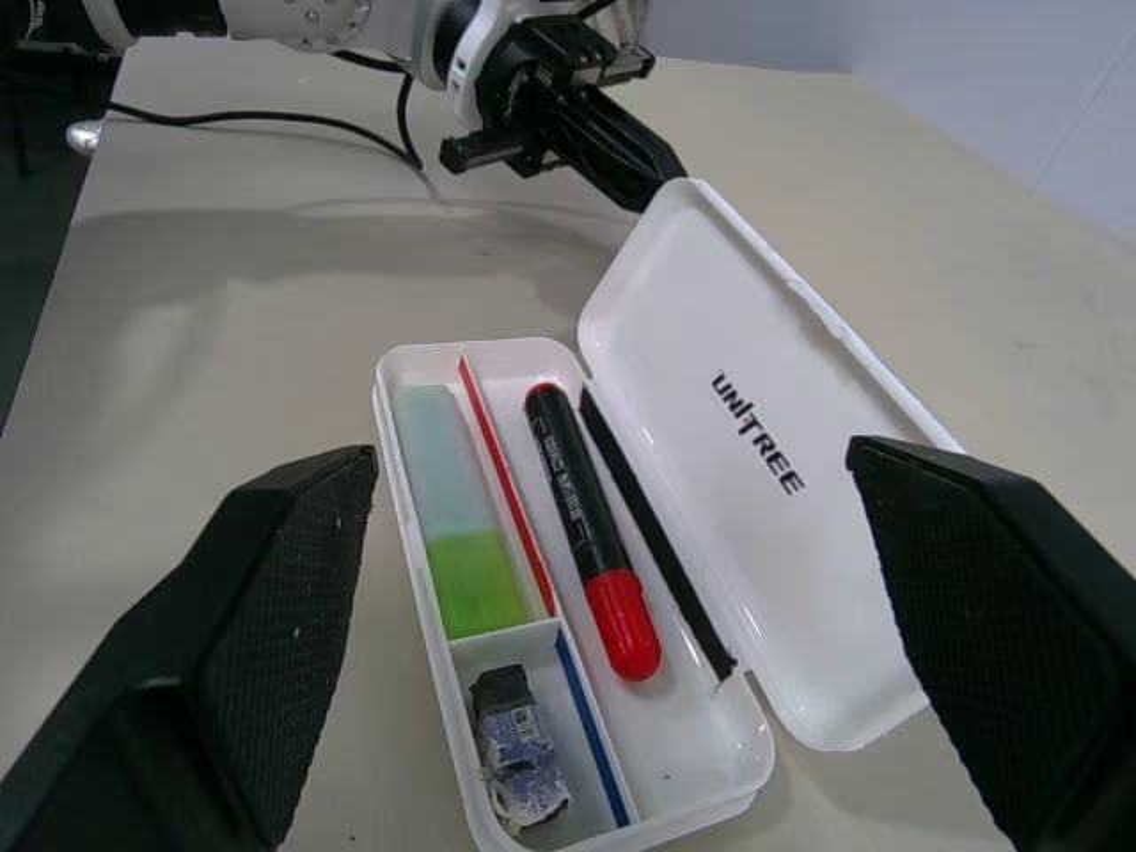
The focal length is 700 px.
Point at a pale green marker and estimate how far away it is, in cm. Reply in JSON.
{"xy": [474, 581], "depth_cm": 22.7}
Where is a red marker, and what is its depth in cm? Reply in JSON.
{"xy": [613, 590], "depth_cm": 23.1}
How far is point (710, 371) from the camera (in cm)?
25.6
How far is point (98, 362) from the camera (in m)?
0.293
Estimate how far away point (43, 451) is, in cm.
25.9
